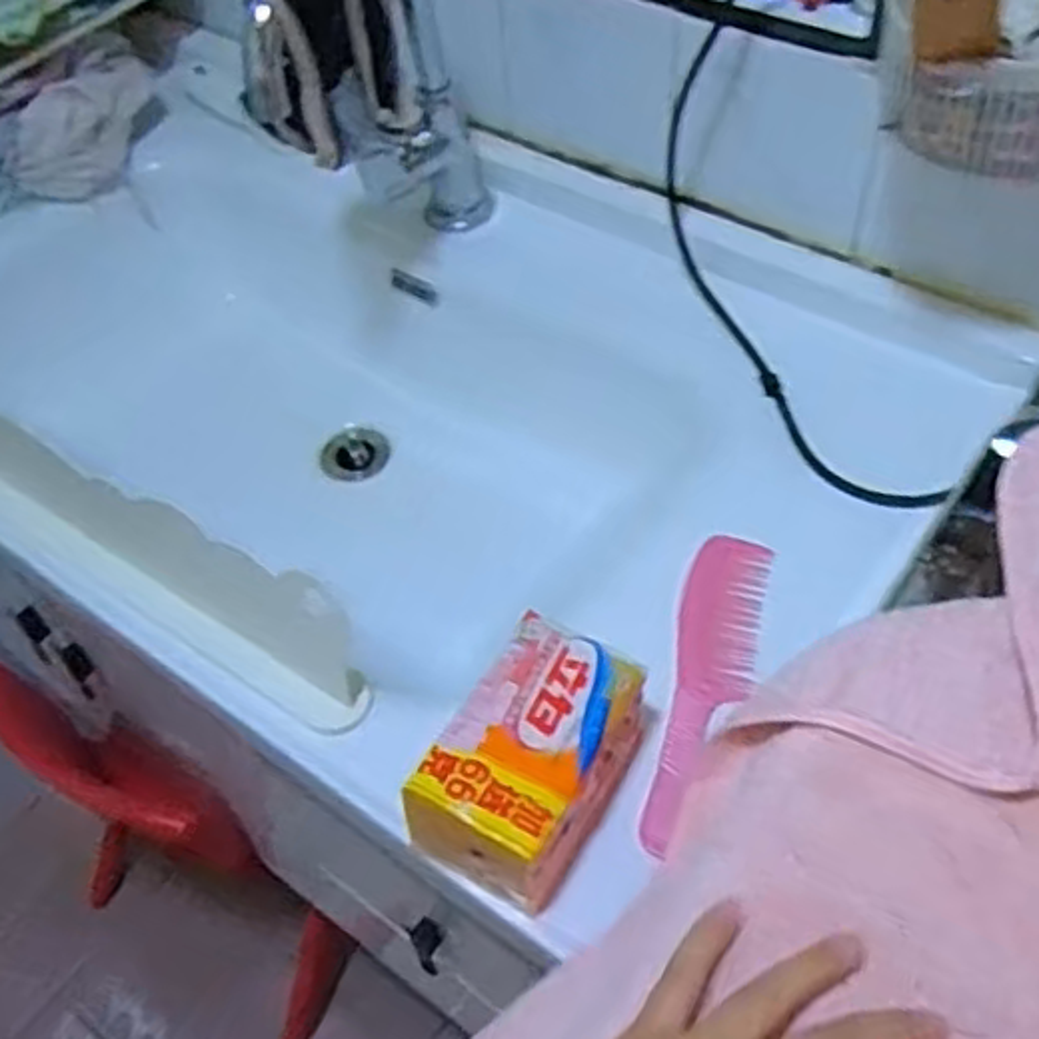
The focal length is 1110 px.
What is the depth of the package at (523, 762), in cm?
54.0
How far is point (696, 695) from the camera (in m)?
0.604
